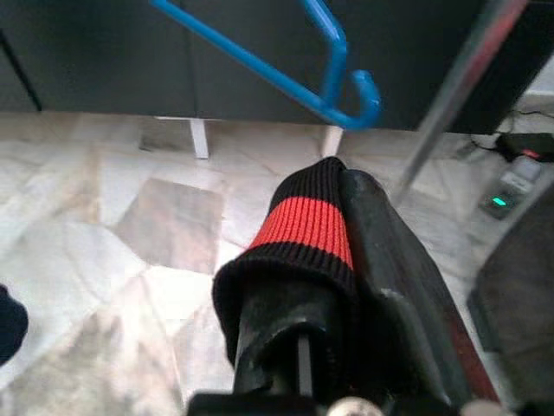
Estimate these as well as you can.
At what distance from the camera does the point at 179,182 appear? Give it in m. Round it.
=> 1.00 metres
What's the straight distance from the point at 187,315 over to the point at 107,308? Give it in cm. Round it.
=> 17 centimetres
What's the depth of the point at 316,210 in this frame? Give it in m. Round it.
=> 0.07 metres
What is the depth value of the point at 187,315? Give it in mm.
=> 769 millimetres
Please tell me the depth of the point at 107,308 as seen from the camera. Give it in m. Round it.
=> 0.76 metres
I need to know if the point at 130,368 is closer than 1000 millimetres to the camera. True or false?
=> true
